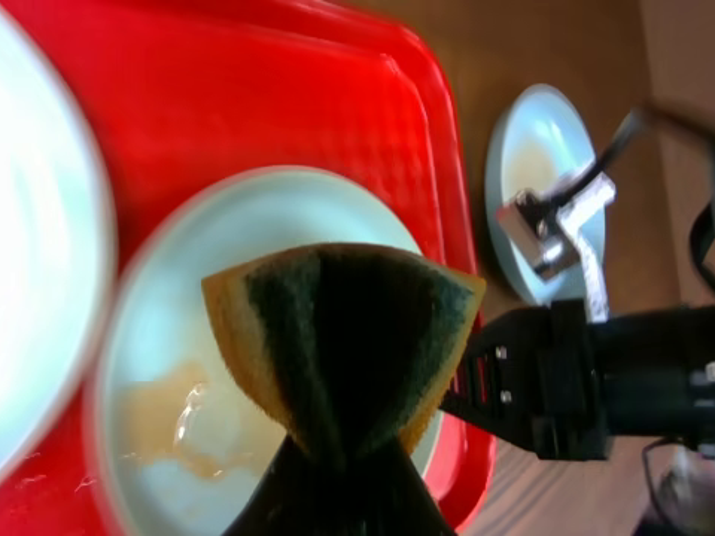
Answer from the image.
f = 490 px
Input: The folded yellow-green sponge @ 343,346 — depth? [centimetres] Round it. Answer in JSON.
Output: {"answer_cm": 8}
Input: Point 651,396 — depth? [centimetres] Round it. Answer in JSON.
Output: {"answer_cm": 20}
Input: Point 304,182 — depth? [centimetres] Round it. Answer in JSON.
Output: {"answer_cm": 23}
Input: Point 489,259 — depth? [centimetres] Round it. Answer in JSON.
Output: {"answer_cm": 35}
Input: Point 99,475 — depth? [centimetres] Round it. Answer in JSON.
Output: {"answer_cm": 17}
Input: Point 163,399 — depth? [centimetres] Round it. Answer in JSON.
Output: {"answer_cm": 18}
Input: Assess if point 593,465 is at a larger distance from the camera than point 609,319. Answer in JSON.
Output: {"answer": true}
